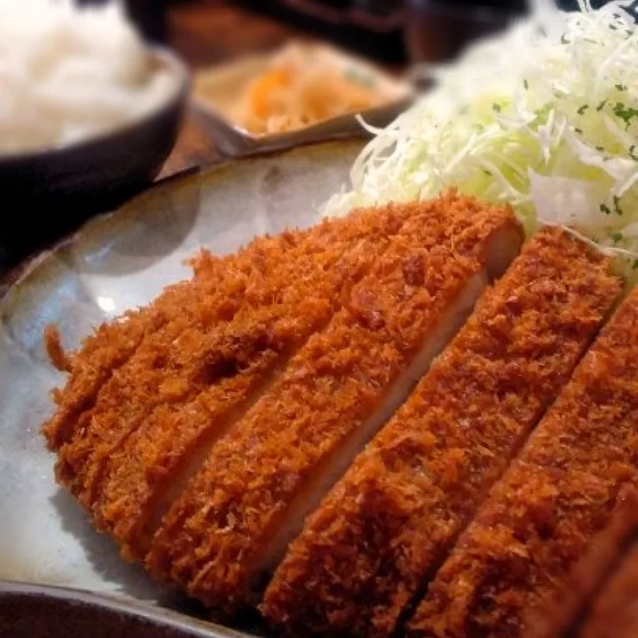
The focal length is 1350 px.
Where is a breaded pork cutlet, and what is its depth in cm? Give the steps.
Pixel: (330, 401)
Opposite edges: (182, 586), (490, 206)
Size in pixels = sqrt((490 - 182)^2 + (586 - 206)^2) = 489 px
True size: about 9.0 cm
Depth = focal length * true size / size in pixels = 1350 * 9.0 / 489 = 24.8 cm
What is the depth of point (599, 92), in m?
0.286
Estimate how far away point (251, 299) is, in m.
0.268
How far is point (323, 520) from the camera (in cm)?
23.6
